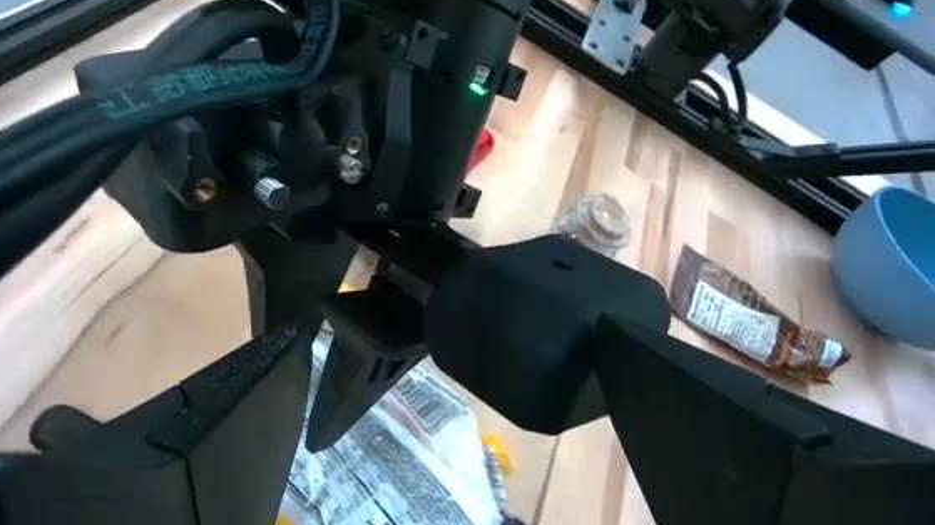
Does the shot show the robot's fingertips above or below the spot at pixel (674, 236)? Below.
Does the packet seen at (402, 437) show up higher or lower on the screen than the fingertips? Lower.
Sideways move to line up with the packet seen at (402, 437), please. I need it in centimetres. Left: 1.2 centimeters.
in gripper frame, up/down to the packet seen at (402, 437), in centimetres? Down: 9.3 centimeters.
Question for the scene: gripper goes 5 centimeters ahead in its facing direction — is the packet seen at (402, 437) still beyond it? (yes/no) Yes.
